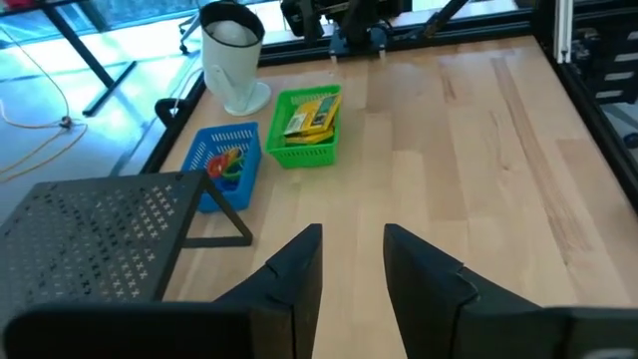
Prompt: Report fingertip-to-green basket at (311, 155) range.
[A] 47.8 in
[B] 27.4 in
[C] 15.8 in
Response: [C] 15.8 in

